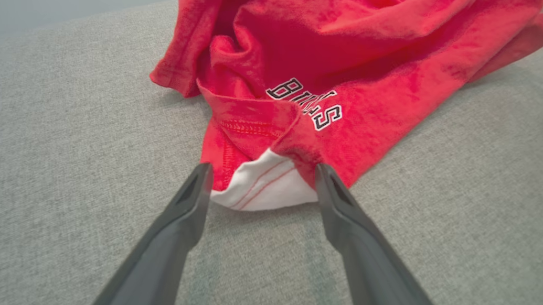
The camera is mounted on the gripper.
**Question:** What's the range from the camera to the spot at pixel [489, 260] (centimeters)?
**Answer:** 13.1

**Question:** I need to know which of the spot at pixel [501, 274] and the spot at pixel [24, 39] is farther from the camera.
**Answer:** spot at pixel [24, 39]

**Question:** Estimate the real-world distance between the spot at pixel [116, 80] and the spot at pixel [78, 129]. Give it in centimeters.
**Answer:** 5.3

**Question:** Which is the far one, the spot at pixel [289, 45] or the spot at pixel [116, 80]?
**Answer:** spot at pixel [116, 80]

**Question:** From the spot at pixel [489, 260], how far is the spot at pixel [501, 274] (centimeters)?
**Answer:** 0.8

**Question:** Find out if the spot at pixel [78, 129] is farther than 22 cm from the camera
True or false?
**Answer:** False

